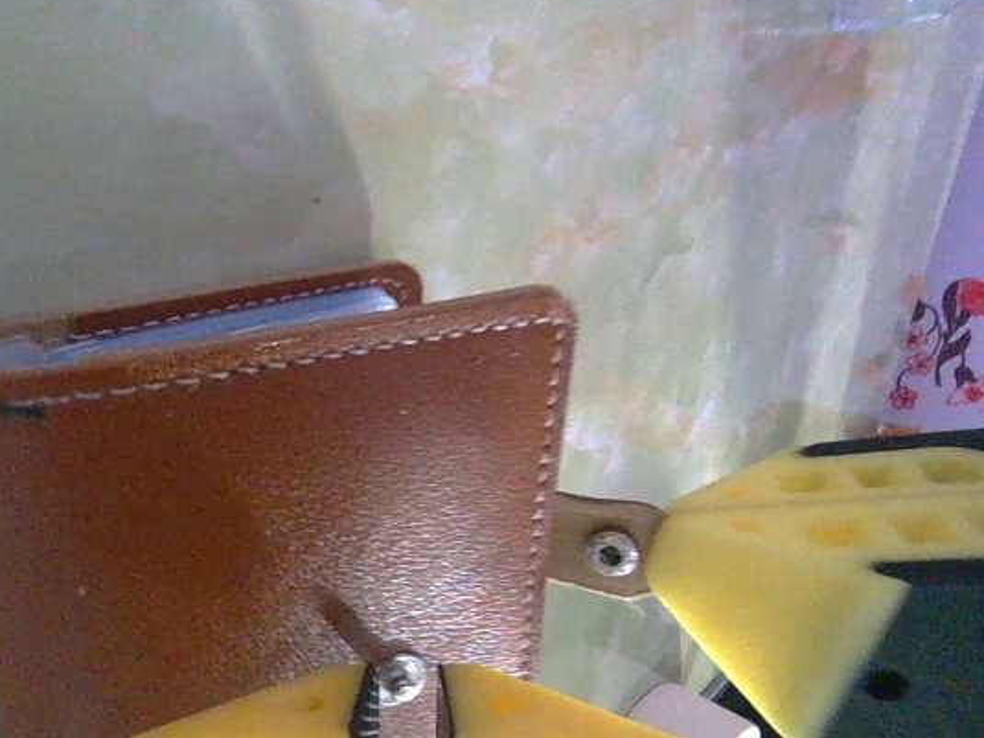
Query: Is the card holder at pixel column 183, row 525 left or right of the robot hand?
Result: Pretty sure it's left.
